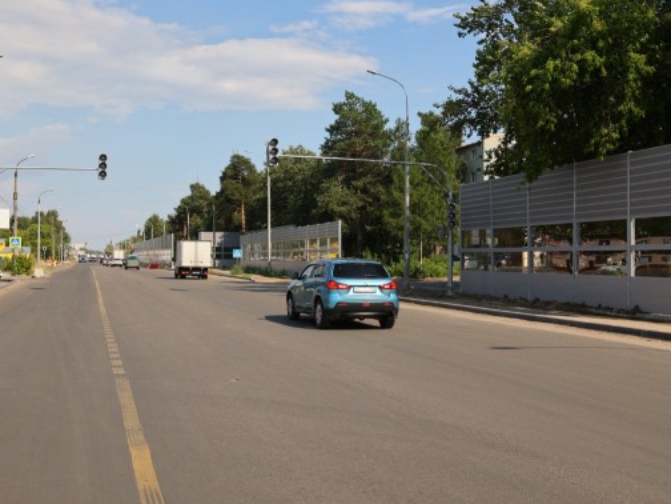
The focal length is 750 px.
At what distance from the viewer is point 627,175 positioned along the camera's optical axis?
21.7 m

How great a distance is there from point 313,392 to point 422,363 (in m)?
3.23

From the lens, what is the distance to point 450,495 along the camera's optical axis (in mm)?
5324

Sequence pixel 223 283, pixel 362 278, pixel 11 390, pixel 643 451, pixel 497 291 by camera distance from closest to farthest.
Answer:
pixel 643 451 → pixel 11 390 → pixel 362 278 → pixel 497 291 → pixel 223 283

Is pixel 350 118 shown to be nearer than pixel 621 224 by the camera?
No

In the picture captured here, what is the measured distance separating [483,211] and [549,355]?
1781 centimetres

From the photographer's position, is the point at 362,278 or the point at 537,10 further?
the point at 537,10

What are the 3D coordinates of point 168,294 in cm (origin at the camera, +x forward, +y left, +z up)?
(3481, 775, -195)

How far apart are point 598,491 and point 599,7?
1889cm

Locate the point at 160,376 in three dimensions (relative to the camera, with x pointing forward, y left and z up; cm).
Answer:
(1067, 249, -177)

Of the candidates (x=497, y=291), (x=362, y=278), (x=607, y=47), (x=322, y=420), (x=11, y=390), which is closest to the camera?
(x=322, y=420)

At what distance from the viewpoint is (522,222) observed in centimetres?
2761

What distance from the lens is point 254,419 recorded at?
782cm

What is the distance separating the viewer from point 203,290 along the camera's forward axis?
39.0 meters

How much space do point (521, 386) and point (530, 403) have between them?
123cm

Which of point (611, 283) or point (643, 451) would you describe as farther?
point (611, 283)

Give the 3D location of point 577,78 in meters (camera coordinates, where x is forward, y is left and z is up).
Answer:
(21.09, -6.81, 4.90)

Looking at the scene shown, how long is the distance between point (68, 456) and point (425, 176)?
63.0 metres

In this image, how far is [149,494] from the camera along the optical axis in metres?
5.37

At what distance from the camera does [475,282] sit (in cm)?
3120

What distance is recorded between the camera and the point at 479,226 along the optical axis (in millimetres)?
31062

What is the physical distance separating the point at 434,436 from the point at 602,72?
1658 centimetres

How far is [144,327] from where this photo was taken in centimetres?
1838
